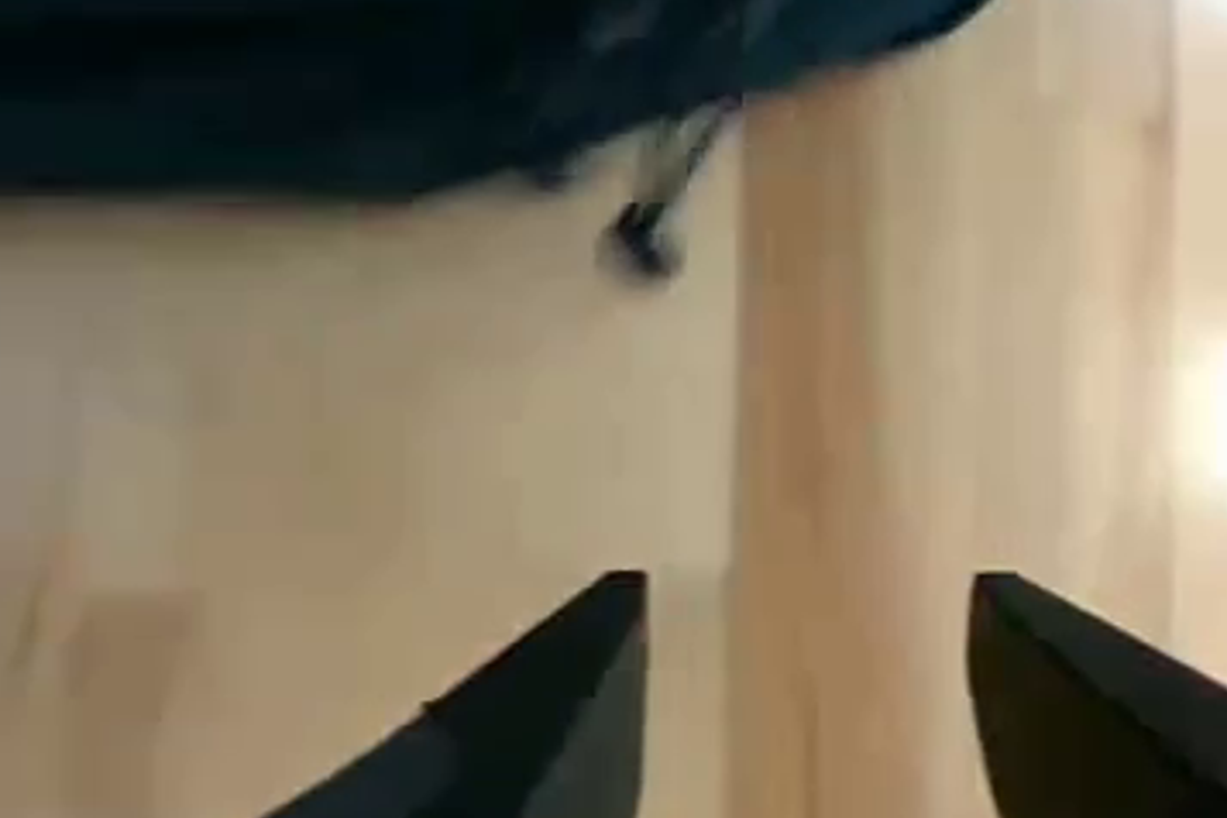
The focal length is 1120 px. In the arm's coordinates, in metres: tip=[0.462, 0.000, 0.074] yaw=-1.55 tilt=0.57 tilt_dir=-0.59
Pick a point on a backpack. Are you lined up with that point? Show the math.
Backpack: pixel (335, 8)
Going straight down, the gripper lands at: (638, 595)
Offset right in the picture ≈ -0.049 m
Offset up in the picture ≈ 0.083 m
Picture right, in the arm's axes = (cos(yaw), sin(yaw)) = (cos(-1.55), sin(-1.55)) = (0.021, -1.000)
Picture up, in the arm's axes = (-sin(yaw), cos(yaw)) = (1.000, 0.021)
Move = offset right × picture right + offset up × picture up = -0.049 × (0.021, -1.000) + 0.083 × (1.000, 0.021) = (0.082, 0.051) m
Target = tip + move = (0.462, 0.000) + (0.082, 0.051) = (0.544, 0.051) m
Length of the move = √(0.082² + 0.051²) = 0.097 m
Lined up (within 0.02 m)? 0.097 ≥ 0.02, so no
